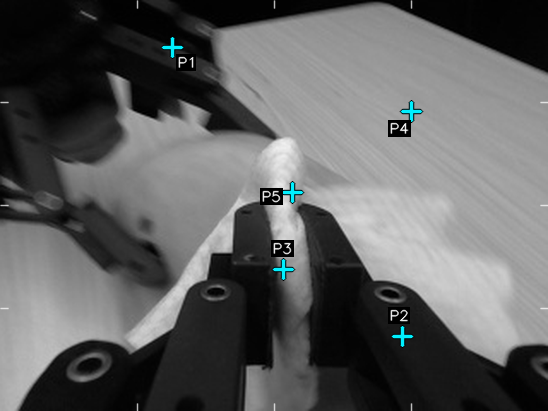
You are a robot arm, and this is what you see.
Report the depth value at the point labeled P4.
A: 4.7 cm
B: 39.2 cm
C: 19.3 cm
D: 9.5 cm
B

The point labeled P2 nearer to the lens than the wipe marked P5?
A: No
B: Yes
B

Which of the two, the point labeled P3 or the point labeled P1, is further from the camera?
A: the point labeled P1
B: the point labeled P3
A

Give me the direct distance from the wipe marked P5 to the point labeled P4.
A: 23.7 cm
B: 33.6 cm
B

